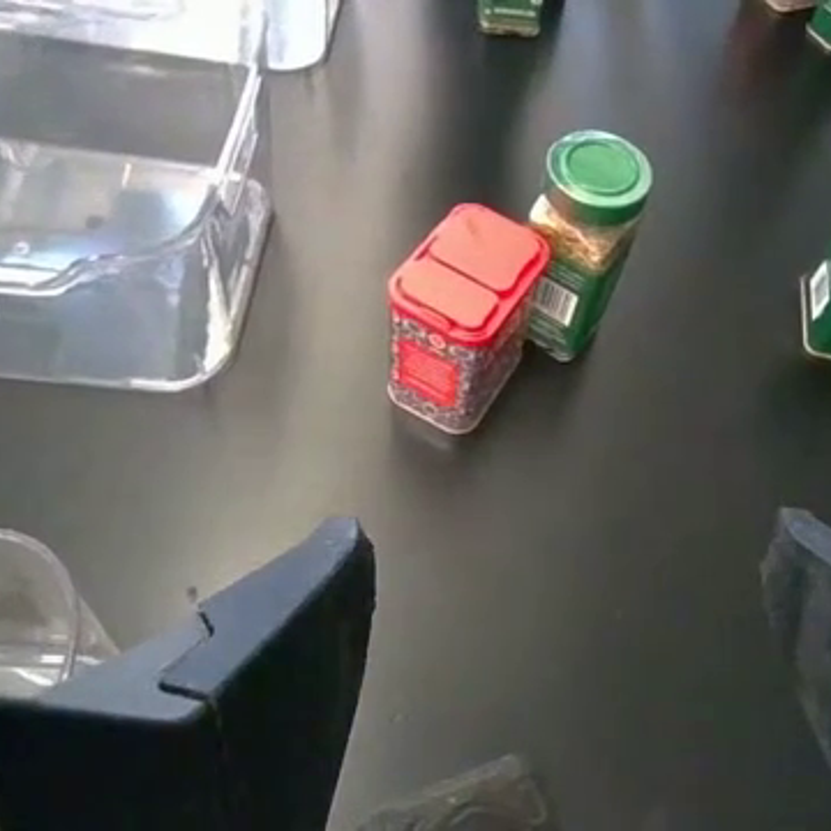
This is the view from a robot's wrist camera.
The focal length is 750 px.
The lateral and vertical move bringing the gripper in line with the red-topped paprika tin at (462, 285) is 1.0 inches left and 0.2 inches up.
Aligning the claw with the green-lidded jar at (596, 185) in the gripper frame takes 1.1 inches right and 1.7 inches up.
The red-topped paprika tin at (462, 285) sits 11.5 inches from the camera.
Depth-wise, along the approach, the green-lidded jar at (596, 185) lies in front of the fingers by 8.4 inches.
